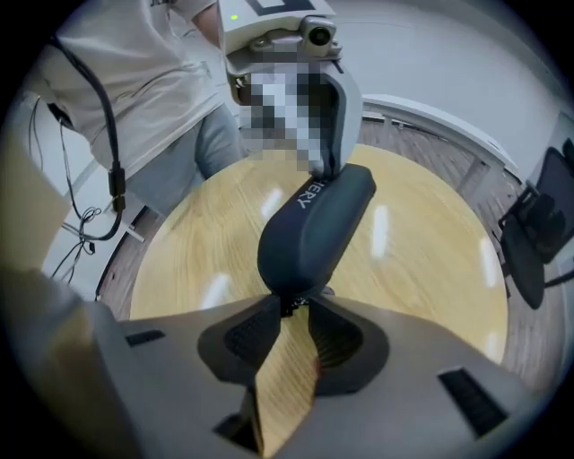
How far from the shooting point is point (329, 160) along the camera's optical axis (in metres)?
0.10

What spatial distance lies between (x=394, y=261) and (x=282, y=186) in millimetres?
186

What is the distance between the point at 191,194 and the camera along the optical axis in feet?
0.87

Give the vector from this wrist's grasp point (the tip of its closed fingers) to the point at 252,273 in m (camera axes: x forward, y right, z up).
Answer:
(0.032, -0.036, 0.002)

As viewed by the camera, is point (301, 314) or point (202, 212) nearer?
point (301, 314)

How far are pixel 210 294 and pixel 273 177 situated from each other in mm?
206

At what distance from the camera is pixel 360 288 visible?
4.48 inches

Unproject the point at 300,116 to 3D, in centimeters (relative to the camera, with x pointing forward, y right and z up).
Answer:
(8.5, 0.6, 8.3)

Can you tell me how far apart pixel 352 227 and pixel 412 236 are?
0.306 feet

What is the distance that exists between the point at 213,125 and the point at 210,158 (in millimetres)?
80

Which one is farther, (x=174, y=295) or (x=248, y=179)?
(x=248, y=179)

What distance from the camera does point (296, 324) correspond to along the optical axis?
0.353 feet

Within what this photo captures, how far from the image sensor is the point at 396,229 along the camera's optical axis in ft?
0.46

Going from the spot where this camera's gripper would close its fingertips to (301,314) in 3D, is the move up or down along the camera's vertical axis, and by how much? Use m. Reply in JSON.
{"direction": "down", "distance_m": 0.033}

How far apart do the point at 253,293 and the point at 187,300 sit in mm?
92

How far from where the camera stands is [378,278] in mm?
114

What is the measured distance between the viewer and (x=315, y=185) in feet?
0.38

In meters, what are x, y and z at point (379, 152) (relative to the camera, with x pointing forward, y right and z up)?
(0.242, 0.192, 0.162)

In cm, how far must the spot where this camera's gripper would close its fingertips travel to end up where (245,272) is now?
5.6

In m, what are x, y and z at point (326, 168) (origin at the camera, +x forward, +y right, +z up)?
(0.104, 0.028, 0.048)

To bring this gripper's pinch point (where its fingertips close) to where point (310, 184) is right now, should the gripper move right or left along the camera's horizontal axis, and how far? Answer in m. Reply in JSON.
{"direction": "right", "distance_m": 0.024}

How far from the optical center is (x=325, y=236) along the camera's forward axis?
9.8cm

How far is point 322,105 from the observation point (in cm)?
8.8

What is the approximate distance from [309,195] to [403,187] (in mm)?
176

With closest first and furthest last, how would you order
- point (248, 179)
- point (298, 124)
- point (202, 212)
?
point (298, 124) → point (202, 212) → point (248, 179)

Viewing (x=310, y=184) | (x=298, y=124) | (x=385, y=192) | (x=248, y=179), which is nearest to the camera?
(x=298, y=124)

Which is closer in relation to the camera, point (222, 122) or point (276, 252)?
point (276, 252)
